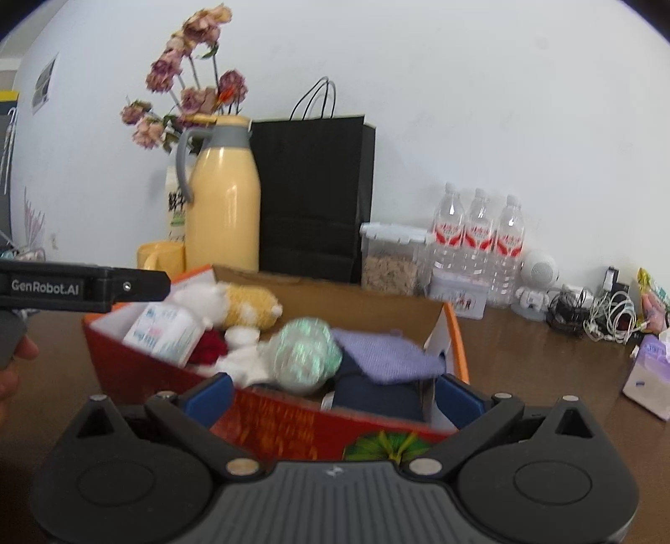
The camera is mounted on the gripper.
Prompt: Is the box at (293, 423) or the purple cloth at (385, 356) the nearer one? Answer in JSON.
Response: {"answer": "box"}

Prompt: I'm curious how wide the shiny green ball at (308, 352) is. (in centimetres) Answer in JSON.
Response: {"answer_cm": 6.1}

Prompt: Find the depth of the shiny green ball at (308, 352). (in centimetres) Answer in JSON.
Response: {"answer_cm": 24.4}

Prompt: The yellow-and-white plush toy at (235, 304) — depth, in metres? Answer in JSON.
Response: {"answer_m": 0.351}

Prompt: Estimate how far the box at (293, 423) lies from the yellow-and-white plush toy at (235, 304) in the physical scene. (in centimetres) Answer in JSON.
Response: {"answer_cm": 21.2}

